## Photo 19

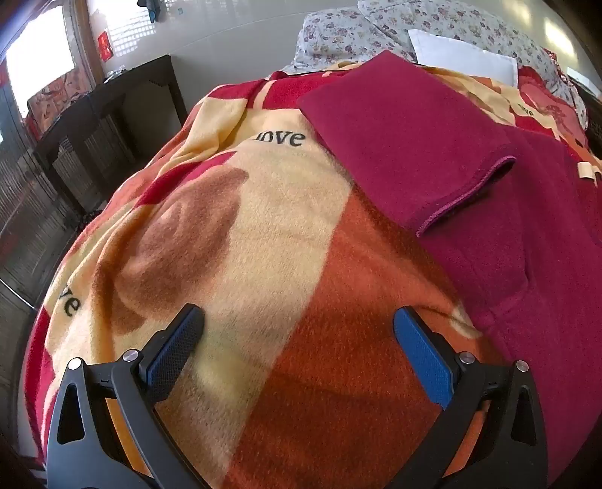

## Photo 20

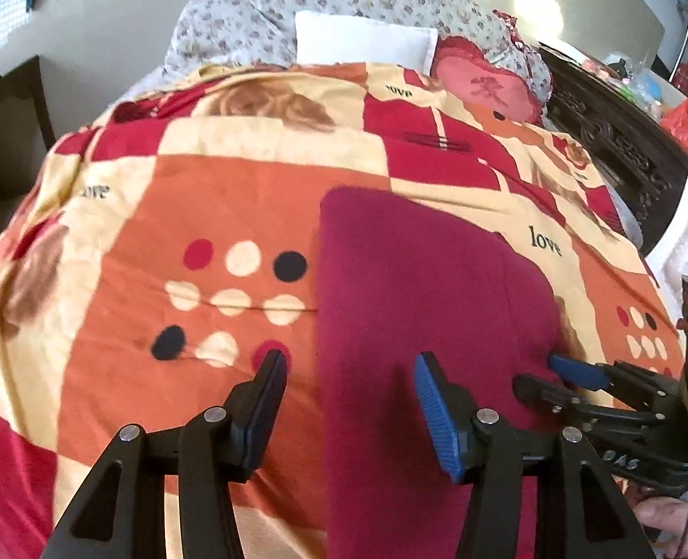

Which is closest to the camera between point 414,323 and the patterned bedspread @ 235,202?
point 414,323

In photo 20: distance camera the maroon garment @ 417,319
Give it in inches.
around 6.5 inches

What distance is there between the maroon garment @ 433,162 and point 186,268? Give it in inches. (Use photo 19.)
around 5.6 inches

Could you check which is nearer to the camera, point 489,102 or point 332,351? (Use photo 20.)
point 332,351

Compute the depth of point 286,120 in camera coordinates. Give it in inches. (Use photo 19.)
around 8.0 inches

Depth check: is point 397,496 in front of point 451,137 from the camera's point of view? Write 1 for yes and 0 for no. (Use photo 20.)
1

